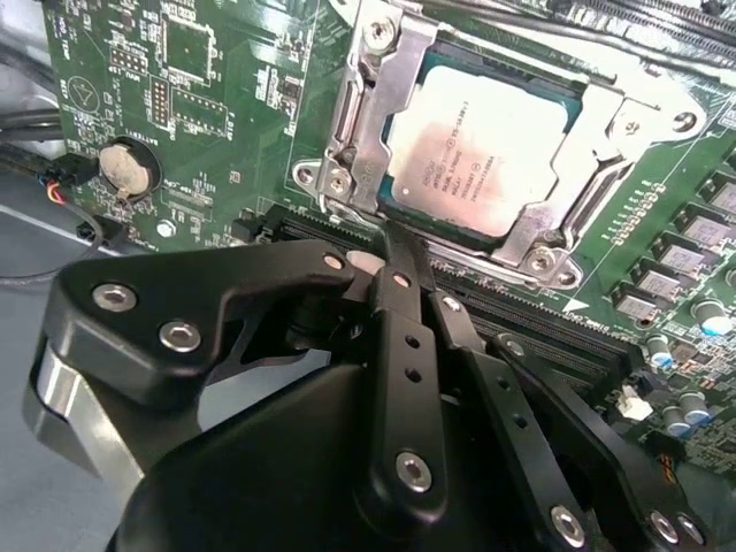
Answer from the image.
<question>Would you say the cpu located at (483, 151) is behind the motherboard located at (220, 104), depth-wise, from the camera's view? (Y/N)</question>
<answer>N</answer>
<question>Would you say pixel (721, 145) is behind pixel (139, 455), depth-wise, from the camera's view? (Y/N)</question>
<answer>Y</answer>
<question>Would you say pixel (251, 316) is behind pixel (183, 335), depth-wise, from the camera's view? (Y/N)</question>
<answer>Y</answer>
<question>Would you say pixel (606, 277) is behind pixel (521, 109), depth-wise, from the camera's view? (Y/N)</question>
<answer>Y</answer>
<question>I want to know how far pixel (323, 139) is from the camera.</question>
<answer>5.8 in</answer>
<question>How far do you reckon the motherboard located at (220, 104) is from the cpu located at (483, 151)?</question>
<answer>3.4 in</answer>
